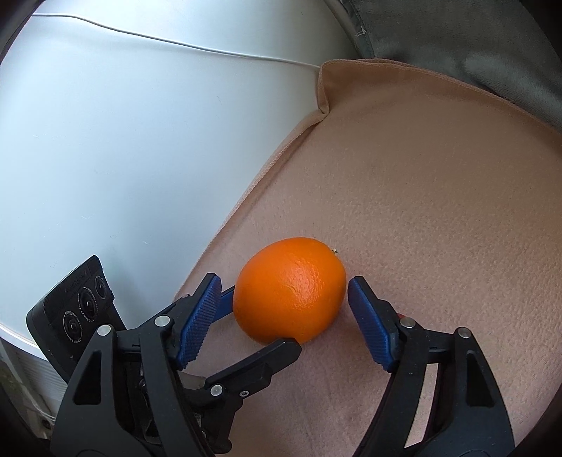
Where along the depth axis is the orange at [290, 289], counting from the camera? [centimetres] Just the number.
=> 10.7
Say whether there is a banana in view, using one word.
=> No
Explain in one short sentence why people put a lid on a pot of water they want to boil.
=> A lid traps heat so the water boils faster.
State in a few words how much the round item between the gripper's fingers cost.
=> Can't tell from the photo
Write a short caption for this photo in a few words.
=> Robot gripper around an orange fruit
